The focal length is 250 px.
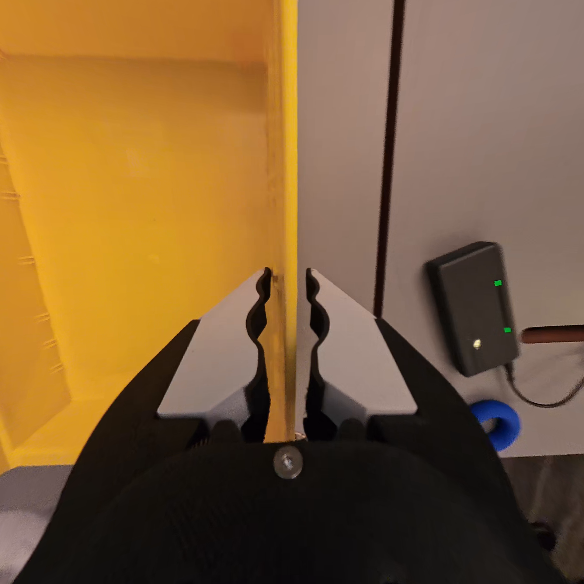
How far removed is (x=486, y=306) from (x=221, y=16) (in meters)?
0.298

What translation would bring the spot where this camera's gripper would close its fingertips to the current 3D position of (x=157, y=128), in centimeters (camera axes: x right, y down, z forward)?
(-9.3, -10.1, 1.8)

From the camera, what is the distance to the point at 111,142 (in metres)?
0.172

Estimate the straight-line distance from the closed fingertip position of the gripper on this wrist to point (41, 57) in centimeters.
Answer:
21.0

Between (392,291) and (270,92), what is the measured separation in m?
0.194

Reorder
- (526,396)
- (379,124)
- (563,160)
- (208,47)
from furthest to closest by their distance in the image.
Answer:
(526,396)
(563,160)
(379,124)
(208,47)

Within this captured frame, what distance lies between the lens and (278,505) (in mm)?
44

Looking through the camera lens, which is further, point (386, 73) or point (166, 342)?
point (166, 342)

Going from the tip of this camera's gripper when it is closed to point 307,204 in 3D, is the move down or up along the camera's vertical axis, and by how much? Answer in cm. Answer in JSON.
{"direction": "up", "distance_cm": 5.6}

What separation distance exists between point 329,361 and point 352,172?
0.535 feet

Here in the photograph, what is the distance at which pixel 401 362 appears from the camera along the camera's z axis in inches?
3.03

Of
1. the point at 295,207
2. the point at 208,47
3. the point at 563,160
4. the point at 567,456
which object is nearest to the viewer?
the point at 295,207

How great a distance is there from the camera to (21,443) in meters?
0.185

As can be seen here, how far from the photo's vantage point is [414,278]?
244 millimetres

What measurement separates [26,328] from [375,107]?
12.13 inches

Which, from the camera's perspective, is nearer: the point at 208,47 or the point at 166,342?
the point at 208,47

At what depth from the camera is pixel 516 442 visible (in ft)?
0.993

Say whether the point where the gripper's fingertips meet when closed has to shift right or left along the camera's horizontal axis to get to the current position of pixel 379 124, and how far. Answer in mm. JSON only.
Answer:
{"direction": "right", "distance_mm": 66}

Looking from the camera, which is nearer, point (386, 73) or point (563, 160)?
point (386, 73)

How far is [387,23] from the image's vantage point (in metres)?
0.165

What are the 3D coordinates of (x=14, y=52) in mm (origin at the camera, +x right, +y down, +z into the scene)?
(-176, -152, 155)

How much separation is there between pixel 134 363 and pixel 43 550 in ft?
0.658

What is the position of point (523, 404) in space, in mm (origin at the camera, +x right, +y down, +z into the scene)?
(273, 133, 289)

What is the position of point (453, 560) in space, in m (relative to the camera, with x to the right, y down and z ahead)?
(0.025, 0.042, 0.039)

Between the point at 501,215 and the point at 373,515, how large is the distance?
277mm

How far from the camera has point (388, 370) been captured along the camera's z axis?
0.074 meters

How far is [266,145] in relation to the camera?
17.5 centimetres
